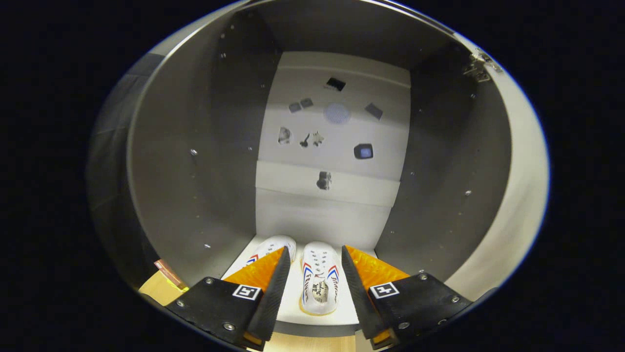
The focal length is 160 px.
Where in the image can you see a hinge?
(478, 66)

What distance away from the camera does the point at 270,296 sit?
0.067 meters

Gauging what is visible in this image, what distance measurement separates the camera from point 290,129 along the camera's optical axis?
0.338 m

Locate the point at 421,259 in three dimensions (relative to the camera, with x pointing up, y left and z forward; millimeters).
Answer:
(-150, -176, 197)

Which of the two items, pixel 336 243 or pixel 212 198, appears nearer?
pixel 212 198

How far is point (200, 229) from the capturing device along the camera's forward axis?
18.3cm

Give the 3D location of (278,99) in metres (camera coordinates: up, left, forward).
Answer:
(0.223, 0.091, 0.323)

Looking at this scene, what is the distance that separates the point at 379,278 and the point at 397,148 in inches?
13.24

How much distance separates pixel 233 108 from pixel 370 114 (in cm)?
28.7

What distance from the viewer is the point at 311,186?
361 millimetres

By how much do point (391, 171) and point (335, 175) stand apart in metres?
0.135

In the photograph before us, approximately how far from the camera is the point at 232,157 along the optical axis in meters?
0.252

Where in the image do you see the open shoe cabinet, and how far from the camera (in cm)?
(195, 161), 16.1 cm

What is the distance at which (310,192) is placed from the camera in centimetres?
36.5

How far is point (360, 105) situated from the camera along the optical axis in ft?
1.057

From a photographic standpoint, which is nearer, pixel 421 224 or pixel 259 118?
pixel 421 224

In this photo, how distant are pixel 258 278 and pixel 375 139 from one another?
1.175 ft

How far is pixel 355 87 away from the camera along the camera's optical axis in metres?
0.312

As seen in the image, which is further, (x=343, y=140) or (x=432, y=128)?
(x=343, y=140)
